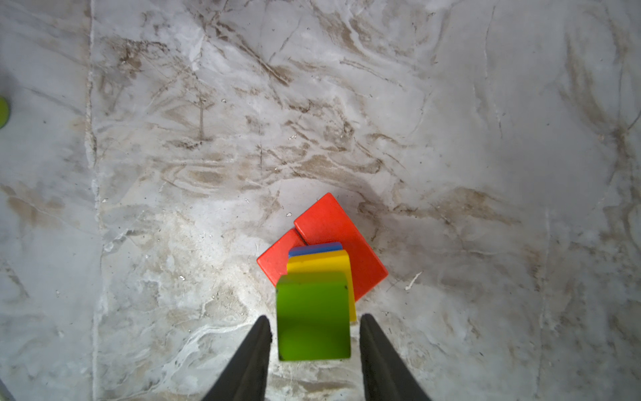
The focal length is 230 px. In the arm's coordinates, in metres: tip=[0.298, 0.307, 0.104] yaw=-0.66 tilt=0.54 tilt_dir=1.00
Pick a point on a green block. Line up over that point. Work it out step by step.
Green block: at (312, 312)
Spot straight below the gripper: (313, 326)
Offset right in the image ≈ -0.001 m
Offset up in the image ≈ 0.007 m
Image right, in the arm's axes = (cos(yaw), sin(yaw)) = (cos(-0.66), sin(-0.66)) = (0.790, -0.613)
Image up, in the arm's axes = (-sin(yaw), cos(yaw)) = (0.613, 0.790)
Move = offset right × image right + offset up × image up = -0.001 × (0.790, -0.613) + 0.007 × (0.613, 0.790) = (0.004, 0.006) m
New position = tip + move = (0.298, 0.307) + (0.004, 0.006) = (0.302, 0.313) m
Distance to move = √(0.004² + 0.006²) = 0.007 m
Lined up before moving (within 0.02 m)? 0.007 < 0.02, so yes
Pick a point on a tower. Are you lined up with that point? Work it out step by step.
Tower: at (333, 226)
Spot straight below the gripper: (313, 326)
Offset right in the image ≈ 0.010 m
Offset up in the image ≈ 0.037 m
Image right, in the arm's axes = (cos(yaw), sin(yaw)) = (cos(-0.66), sin(-0.66)) = (0.790, -0.613)
Image up, in the arm's axes = (-sin(yaw), cos(yaw)) = (0.613, 0.790)
Move = offset right × image right + offset up × image up = 0.010 × (0.790, -0.613) + 0.037 × (0.613, 0.790) = (0.031, 0.023) m
New position = tip + move = (0.298, 0.307) + (0.031, 0.023) = (0.329, 0.330) m
Distance to move = √(0.031² + 0.023²) = 0.039 m
Lined up (within 0.02 m)? 0.039 ≥ 0.02, so no
